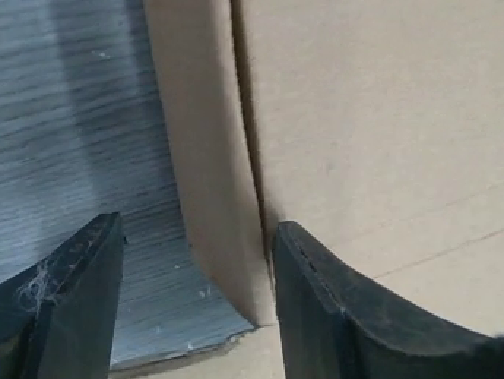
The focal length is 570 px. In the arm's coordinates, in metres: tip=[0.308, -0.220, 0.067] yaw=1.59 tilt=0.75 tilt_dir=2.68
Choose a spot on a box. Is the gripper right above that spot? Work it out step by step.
Box: at (406, 5)
Going straight down, the gripper lands at: (132, 173)
Offset right in the picture: about 0.054 m
Offset up in the picture: about 0.056 m
Picture right, in the arm's axes = (cos(yaw), sin(yaw)) = (cos(1.59), sin(1.59)) = (-0.019, 1.000)
Picture up, in the arm's axes = (-sin(yaw), cos(yaw)) = (-1.000, -0.019)
Move = offset right * picture right + offset up * picture up = 0.054 * (-0.019, 1.000) + 0.056 * (-1.000, -0.019) = (-0.057, 0.053) m
Target = tip + move = (0.308, -0.220) + (-0.057, 0.053) = (0.251, -0.167) m
Distance to move = sqrt((-0.057)^2 + 0.053^2) = 0.078 m
Lined up (within 0.02 m)? 0.078 >= 0.02, so no
